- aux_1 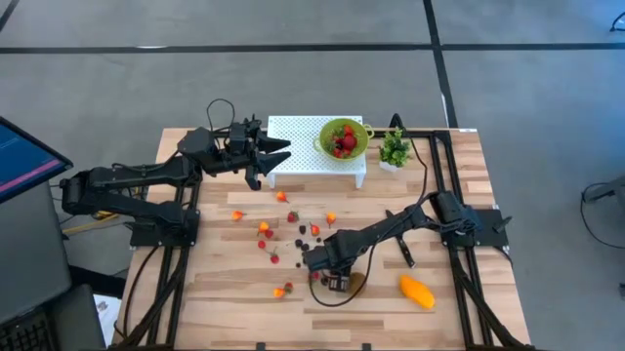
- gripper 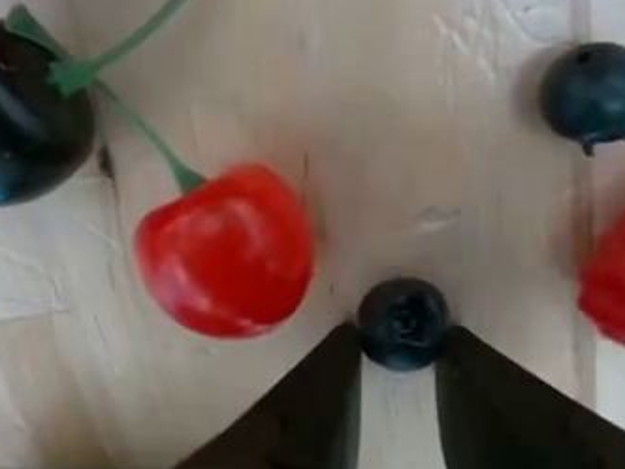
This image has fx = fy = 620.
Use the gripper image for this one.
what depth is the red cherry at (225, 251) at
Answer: about 3 inches
